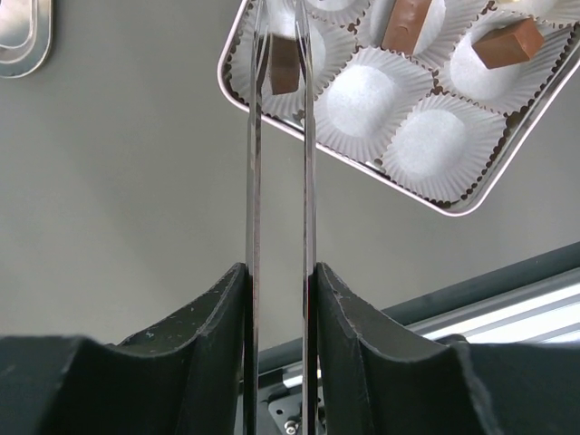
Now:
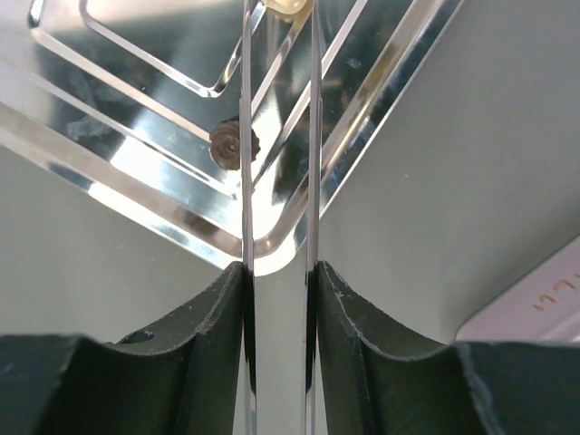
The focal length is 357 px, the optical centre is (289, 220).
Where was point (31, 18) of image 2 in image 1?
out of view
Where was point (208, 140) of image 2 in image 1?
out of view
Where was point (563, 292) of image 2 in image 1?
out of view
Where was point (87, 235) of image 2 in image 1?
out of view
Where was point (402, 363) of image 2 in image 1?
on the gripper
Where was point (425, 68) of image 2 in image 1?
out of view
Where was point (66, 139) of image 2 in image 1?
out of view
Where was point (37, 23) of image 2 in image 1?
out of view
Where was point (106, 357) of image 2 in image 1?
on the gripper
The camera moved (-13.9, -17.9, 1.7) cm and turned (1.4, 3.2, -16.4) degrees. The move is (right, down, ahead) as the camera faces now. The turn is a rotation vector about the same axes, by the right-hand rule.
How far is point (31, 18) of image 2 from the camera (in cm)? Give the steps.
In image 1: out of view, so can't triangulate
Depth ~ 19.4 cm
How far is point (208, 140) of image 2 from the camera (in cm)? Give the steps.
In image 1: out of view, so can't triangulate
Depth ~ 20.9 cm
